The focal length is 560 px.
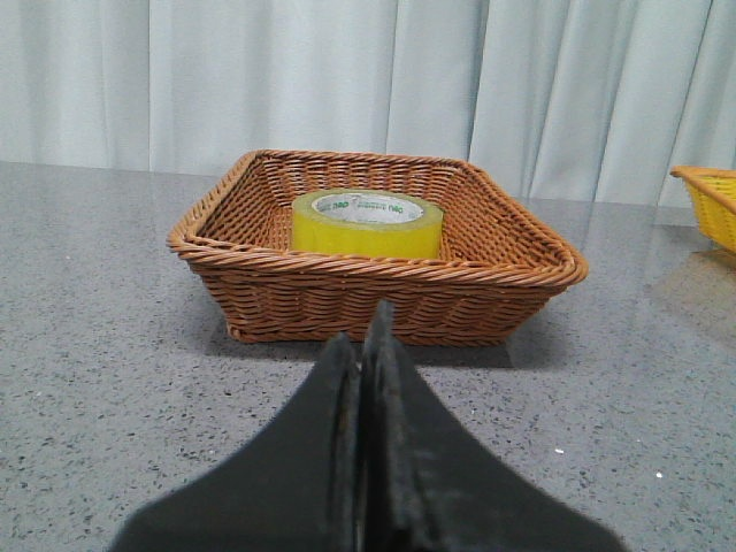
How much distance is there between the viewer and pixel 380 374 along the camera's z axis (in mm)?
101

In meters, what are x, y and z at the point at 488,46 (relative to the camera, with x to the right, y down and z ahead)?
(0.152, -0.260, 0.724)

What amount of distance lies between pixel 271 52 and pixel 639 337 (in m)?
0.551

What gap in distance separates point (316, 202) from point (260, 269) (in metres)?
0.134

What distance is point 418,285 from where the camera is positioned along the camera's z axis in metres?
0.306

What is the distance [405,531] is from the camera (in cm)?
6.2

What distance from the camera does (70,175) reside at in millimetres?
725

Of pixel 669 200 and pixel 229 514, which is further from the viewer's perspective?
pixel 669 200

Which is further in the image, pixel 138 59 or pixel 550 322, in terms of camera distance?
pixel 138 59

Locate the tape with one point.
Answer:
(366, 223)

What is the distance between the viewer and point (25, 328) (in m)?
0.342

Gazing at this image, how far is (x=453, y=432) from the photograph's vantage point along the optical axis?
0.081 metres

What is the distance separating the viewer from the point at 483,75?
2.417ft

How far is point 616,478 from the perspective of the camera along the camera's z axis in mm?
253

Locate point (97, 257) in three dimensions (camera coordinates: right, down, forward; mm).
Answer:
(-222, 5, 463)

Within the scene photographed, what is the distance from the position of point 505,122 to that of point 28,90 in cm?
62.1

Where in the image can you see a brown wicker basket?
(380,293)

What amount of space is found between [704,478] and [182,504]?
0.892 feet

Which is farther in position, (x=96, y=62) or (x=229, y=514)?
(x=96, y=62)
